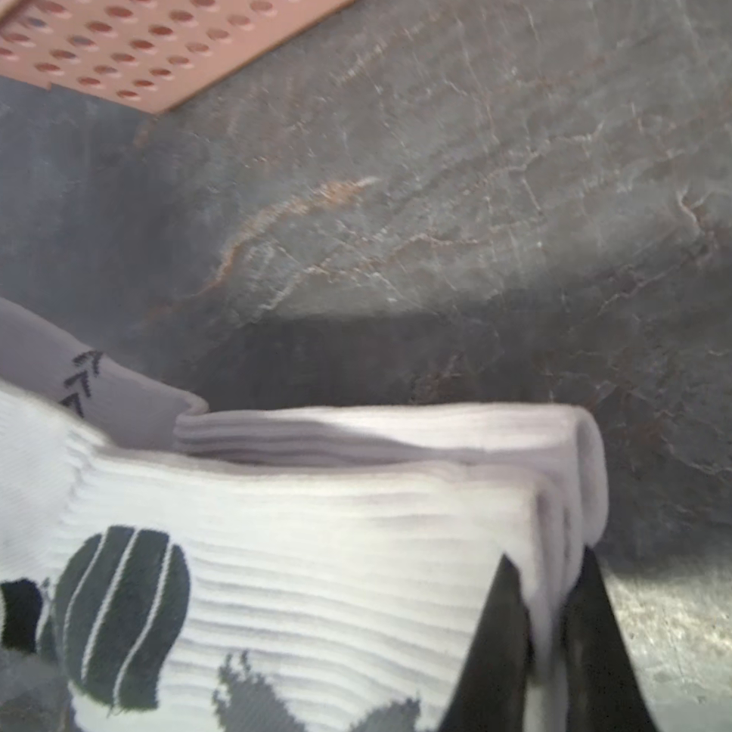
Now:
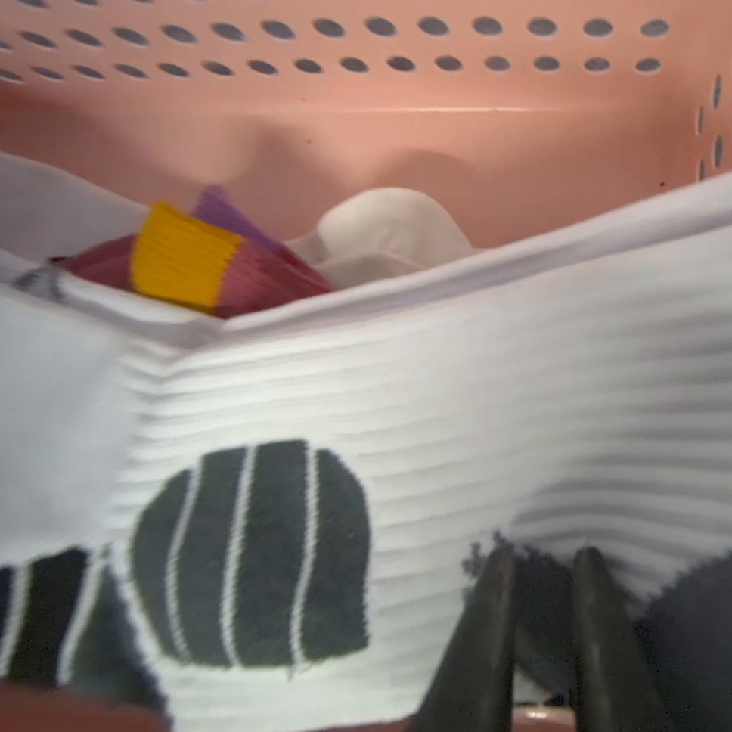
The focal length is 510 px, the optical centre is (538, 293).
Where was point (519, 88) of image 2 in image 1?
out of view
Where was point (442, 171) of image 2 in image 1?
out of view
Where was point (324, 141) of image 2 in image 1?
out of view
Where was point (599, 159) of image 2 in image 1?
out of view
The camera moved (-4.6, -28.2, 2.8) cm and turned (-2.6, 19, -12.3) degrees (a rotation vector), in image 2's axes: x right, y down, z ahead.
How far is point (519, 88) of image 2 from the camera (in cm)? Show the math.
In image 1: out of view, so can't triangulate
Depth by eye ≈ 16.5 cm
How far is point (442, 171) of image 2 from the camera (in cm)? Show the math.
In image 1: out of view, so can't triangulate
Depth by eye ≈ 17.2 cm
